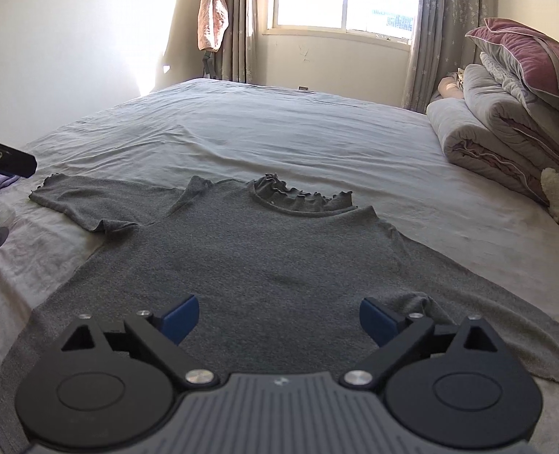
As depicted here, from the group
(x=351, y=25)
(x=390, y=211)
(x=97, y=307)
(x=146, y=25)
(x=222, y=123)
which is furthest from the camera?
(x=351, y=25)

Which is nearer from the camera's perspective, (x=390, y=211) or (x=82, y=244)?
(x=82, y=244)

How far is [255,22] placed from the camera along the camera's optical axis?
6.615ft

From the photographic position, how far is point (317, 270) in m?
0.27

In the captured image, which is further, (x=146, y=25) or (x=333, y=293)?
(x=146, y=25)

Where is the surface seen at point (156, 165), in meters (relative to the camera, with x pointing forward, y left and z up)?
(0.473, 0.235, 0.120)

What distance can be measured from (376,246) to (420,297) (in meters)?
0.10

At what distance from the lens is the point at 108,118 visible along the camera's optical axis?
845 millimetres

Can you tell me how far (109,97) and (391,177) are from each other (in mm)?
1960

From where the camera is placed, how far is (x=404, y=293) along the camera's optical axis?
0.23 m

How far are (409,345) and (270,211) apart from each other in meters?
0.30

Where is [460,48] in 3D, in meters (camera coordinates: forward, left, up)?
(1.511, -1.513, 1.508)

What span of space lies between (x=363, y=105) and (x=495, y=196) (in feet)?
2.76

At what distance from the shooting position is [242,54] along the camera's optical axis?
2.14 metres

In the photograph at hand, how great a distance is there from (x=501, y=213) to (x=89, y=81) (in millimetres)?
2142

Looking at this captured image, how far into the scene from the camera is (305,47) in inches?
81.32

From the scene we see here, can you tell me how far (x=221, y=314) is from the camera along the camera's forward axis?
218 millimetres

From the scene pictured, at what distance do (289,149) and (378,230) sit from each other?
0.967 ft

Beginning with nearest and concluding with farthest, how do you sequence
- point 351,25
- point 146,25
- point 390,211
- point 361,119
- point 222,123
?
point 390,211
point 222,123
point 361,119
point 146,25
point 351,25

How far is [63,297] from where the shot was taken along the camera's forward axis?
208mm

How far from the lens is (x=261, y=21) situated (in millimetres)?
2035

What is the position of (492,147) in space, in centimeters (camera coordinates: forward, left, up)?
(52.2, -55.5, 21.3)

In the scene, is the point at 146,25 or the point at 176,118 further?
the point at 146,25
